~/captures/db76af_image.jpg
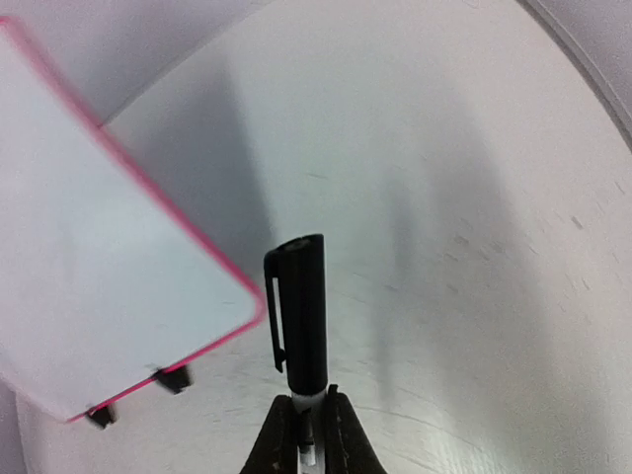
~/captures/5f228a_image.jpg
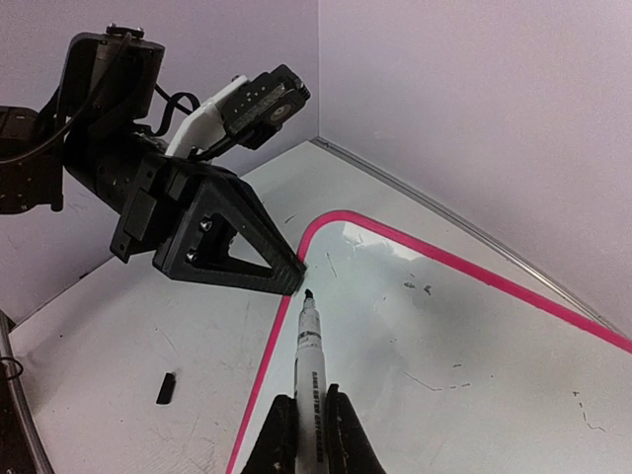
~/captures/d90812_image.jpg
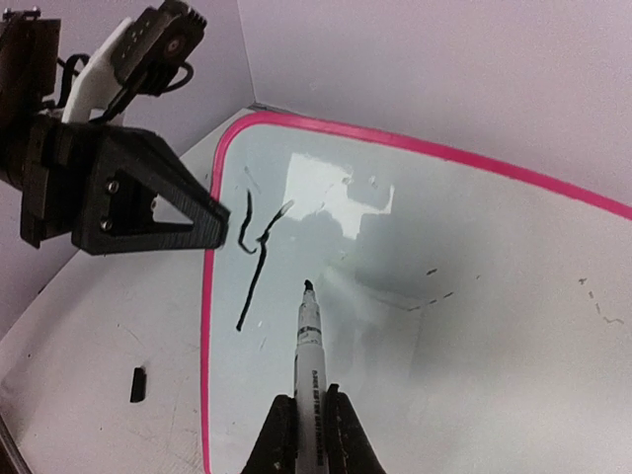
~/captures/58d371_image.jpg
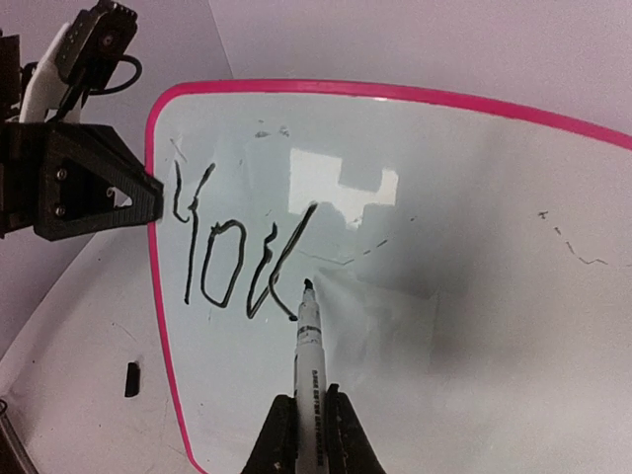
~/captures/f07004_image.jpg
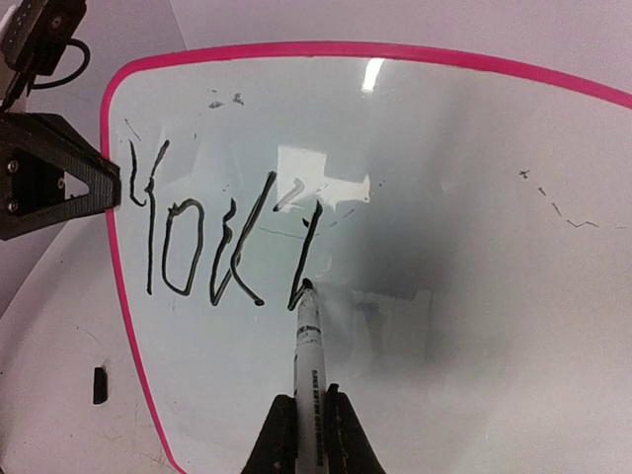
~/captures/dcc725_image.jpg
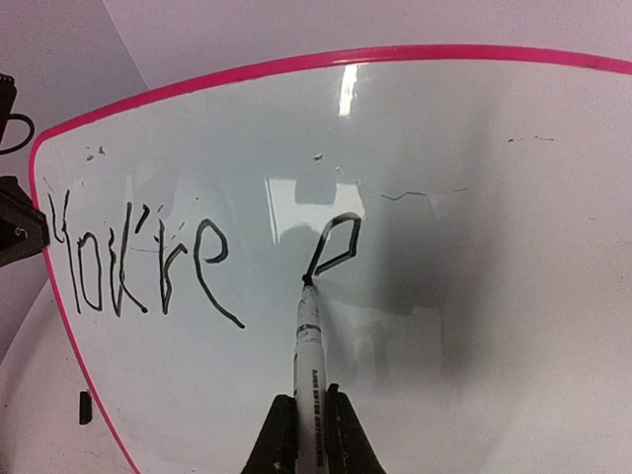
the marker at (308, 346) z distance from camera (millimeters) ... 105
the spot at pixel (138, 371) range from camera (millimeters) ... 181
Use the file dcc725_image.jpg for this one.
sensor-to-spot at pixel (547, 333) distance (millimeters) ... 119
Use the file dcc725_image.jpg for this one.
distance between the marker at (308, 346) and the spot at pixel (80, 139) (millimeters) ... 157
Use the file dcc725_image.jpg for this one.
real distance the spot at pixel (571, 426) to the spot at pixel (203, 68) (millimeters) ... 690
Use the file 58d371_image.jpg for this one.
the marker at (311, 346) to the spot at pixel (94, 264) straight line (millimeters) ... 494
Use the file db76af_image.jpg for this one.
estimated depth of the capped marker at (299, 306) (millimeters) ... 79
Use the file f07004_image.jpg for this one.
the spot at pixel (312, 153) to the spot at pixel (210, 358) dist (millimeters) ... 116
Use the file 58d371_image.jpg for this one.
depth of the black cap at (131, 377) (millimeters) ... 337
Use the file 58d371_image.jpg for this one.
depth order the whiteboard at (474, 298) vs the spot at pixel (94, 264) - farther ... spot at pixel (94, 264)
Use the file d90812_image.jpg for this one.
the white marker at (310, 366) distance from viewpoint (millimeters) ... 97
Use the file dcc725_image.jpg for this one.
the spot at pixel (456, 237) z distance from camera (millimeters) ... 119
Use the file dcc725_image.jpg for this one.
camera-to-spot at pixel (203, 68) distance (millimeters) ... 559
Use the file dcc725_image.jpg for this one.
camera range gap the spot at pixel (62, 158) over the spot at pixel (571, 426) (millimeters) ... 30
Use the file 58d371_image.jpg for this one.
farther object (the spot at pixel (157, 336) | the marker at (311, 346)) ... spot at pixel (157, 336)
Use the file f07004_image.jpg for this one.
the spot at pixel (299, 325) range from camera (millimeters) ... 118
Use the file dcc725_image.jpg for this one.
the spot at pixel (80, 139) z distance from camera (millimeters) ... 149
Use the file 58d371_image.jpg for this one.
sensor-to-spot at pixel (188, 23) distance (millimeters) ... 536
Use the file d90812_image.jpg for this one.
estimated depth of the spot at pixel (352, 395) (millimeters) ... 173
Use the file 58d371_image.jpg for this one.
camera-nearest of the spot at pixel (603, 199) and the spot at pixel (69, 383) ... spot at pixel (603, 199)
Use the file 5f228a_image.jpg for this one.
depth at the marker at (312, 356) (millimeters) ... 103
